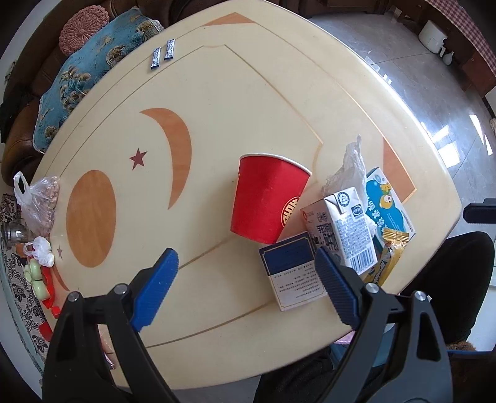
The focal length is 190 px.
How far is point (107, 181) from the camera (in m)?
0.28
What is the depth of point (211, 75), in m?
0.28
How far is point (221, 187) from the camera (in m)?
0.25
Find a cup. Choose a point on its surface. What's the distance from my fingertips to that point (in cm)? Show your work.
Where the fingertips would meet: at (247, 249), depth ≈ 13.1 cm
Cup: at (271, 182), depth ≈ 18.1 cm
Forward = object depth - fingertip depth = 18.1 - 13.1 = 5.0 cm
Right of the fingertips ≈ 2.2 cm
Down from the fingertips ≈ -5.1 cm
Total distance = √(forward² + right² + down²) = √(5.0² + 2.2² + (-5.1)²) = 7.5 cm
